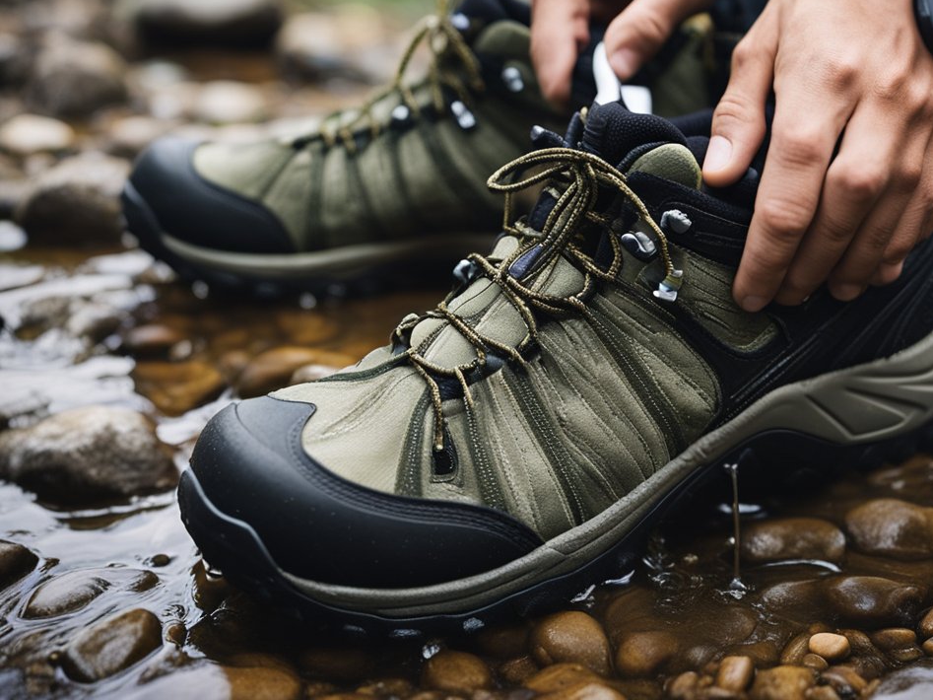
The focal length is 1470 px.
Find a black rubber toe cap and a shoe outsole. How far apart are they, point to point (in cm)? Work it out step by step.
Black rubber toe cap: at (340, 508), depth ≈ 45.8 cm
Shoe outsole: at (556, 593), depth ≈ 48.5 cm
Gap in the image plane ≈ 7.3 cm
Depth gap = 48.5 - 45.8 = 2.7 cm
Distance = sqrt(gap in the image plane^2 + depth gap^2) = sqrt(7.3^2 + 2.7^2) = 7.8 cm
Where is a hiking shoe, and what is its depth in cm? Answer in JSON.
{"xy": [569, 398], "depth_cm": 49.3}
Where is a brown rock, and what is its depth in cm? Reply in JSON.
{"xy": [905, 529], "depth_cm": 52.1}
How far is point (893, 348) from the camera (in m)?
0.546
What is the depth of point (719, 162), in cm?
49.3
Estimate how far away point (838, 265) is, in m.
0.514
